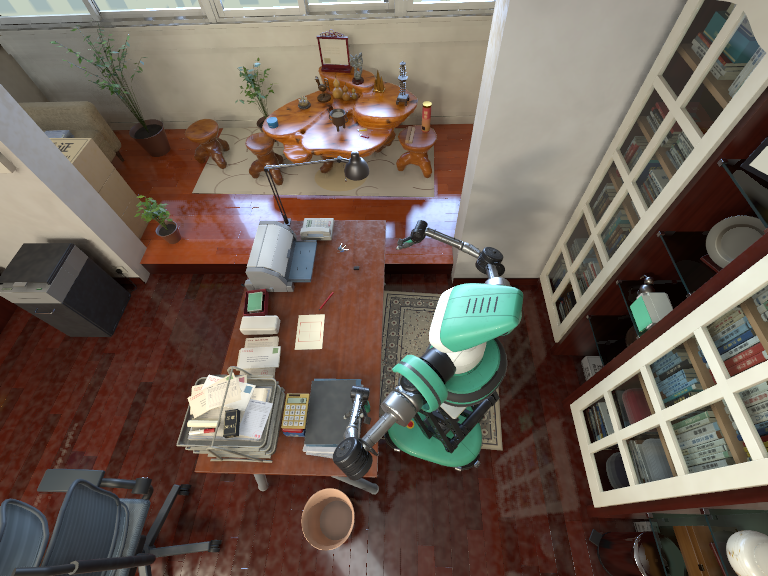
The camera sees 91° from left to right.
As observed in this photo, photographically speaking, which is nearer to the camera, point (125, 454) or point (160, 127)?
point (125, 454)

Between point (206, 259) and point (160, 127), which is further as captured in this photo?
point (160, 127)

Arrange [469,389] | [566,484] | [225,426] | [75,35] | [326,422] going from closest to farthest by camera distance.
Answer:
1. [469,389]
2. [225,426]
3. [326,422]
4. [566,484]
5. [75,35]

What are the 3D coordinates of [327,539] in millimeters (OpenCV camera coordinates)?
(-308, 1370, 2053)

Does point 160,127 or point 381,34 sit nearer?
point 381,34

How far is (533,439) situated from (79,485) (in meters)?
2.265

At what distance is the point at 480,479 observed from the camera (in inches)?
87.43

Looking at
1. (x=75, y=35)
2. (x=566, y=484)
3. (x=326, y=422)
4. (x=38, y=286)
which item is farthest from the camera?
(x=75, y=35)

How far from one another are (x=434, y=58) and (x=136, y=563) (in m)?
3.935

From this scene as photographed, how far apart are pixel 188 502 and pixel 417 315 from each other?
1.856 metres

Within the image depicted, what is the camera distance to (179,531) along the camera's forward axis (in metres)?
2.137

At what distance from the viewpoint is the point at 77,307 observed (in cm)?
253.2

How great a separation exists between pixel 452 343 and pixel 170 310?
262.8 cm

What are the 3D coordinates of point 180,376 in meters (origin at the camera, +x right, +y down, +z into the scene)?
(-1.427, 0.621, 2.645)

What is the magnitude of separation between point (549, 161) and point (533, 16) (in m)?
0.727

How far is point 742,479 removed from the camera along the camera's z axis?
1.124m

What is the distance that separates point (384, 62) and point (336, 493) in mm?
3421

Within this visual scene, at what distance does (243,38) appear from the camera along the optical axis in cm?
323.5

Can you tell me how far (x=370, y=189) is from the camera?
11.055ft

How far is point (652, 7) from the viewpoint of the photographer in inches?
55.09

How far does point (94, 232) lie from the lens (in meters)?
2.579

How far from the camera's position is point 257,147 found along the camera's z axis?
3.168 meters

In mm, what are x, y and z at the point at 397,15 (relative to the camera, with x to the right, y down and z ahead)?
(110, -2224, 3078)
